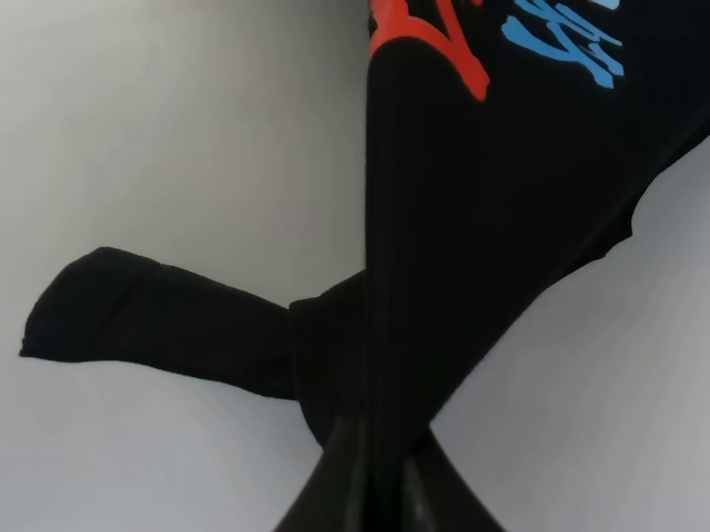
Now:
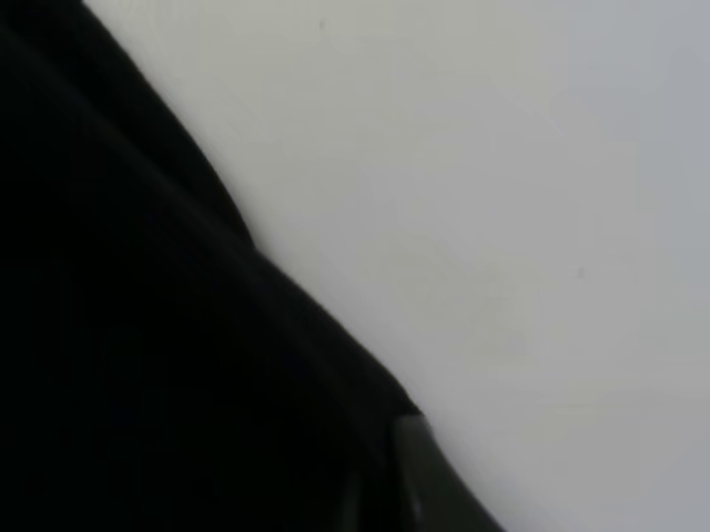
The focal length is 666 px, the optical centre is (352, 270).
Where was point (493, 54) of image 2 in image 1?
out of view
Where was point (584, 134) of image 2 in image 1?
out of view
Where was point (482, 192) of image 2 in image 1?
out of view
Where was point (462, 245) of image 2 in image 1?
out of view
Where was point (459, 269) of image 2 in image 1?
out of view
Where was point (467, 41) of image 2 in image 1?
out of view
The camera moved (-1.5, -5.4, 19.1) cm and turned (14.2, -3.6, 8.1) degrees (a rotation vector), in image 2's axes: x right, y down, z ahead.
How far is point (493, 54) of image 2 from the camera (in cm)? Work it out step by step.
Match in image 1: out of view, so can't triangulate
Depth ≈ 16.0 cm
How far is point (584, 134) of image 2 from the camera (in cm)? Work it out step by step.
Match in image 1: out of view, so can't triangulate
Depth ≈ 16.3 cm
